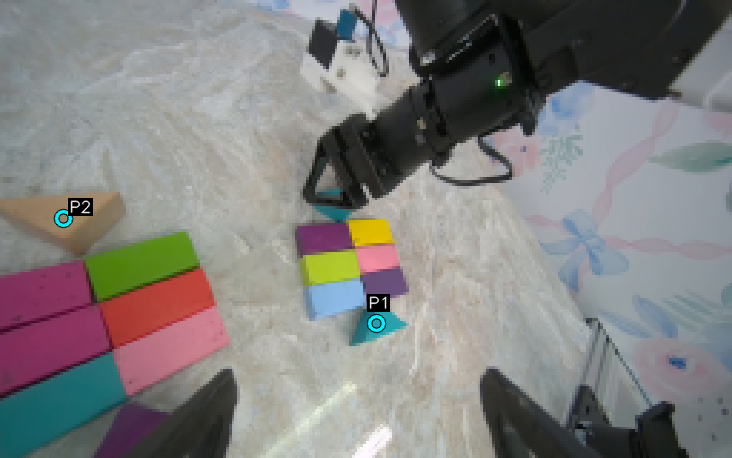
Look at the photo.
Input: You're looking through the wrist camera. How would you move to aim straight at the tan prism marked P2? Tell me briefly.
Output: Needs 7.3 in left and 1.0 in up to point at the tan prism marked P2.
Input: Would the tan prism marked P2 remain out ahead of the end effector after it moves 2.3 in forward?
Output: Yes
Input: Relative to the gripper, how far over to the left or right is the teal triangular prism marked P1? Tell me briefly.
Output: Estimate: 0.6 in right.
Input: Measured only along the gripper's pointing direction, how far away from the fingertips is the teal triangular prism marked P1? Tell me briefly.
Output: Around 4.8 in forward.
